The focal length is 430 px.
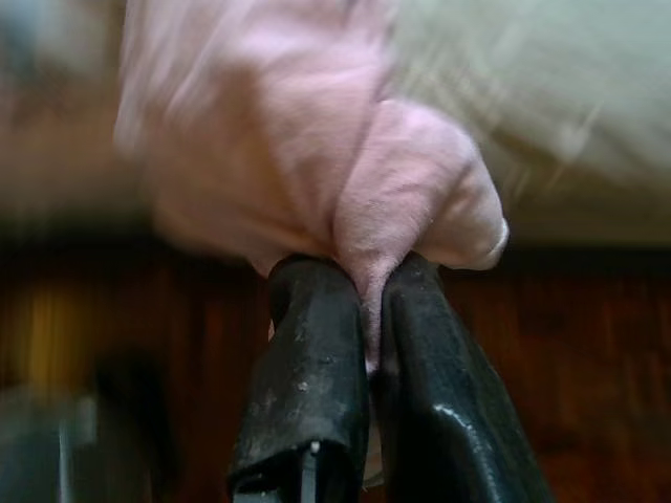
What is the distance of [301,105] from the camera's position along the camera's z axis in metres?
0.089

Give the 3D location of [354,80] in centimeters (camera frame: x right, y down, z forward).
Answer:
(0.5, -3.7, 9.2)

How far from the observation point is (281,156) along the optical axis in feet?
0.292

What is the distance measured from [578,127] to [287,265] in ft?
1.346

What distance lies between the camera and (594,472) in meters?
0.826

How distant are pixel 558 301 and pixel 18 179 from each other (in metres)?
0.885

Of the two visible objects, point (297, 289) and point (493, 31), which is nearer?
point (297, 289)

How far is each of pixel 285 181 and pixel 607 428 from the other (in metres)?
1.018

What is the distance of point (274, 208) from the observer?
92 mm

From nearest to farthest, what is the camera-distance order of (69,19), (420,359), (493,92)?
(420,359)
(69,19)
(493,92)

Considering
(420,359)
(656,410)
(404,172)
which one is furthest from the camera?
(656,410)

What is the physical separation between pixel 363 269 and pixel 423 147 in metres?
0.029

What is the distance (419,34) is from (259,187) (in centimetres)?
31.8

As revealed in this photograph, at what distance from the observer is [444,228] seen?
90 millimetres

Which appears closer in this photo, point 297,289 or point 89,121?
point 297,289

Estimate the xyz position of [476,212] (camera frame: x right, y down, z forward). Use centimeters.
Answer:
(3.2, -0.8, 9.2)

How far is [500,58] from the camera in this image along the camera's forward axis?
37.1 cm

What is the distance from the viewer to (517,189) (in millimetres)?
400

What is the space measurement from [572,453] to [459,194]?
0.957 meters

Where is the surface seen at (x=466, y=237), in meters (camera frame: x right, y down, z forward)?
(0.031, -0.002, 0.094)

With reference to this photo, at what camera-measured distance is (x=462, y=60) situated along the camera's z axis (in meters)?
0.357

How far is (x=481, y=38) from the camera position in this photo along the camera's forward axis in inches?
14.54

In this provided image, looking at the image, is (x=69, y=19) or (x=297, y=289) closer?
(x=297, y=289)
